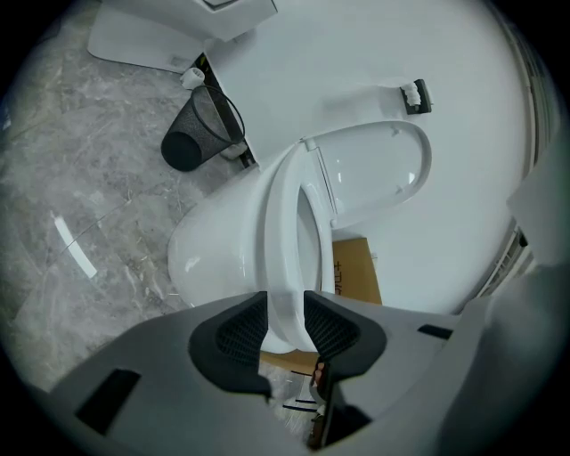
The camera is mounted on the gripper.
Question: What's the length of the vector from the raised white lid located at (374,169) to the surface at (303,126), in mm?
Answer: 438 mm

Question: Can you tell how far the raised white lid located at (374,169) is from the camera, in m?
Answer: 0.46 m

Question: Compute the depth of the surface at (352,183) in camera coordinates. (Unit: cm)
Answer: 51 cm

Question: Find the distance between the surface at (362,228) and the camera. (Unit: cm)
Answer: 88 cm

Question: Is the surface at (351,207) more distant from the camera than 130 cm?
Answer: Nope

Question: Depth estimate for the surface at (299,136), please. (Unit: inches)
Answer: 26 in

